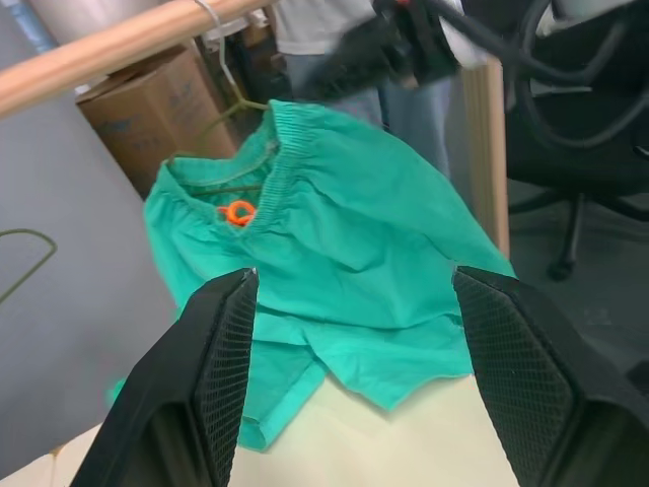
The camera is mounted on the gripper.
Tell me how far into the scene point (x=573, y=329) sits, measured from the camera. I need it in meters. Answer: 0.068m
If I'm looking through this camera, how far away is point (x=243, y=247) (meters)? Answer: 0.387m
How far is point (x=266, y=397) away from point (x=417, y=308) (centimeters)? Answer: 15.9cm
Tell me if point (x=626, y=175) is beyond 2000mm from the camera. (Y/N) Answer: N
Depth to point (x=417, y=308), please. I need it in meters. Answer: 0.368m
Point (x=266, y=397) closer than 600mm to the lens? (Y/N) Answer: Y
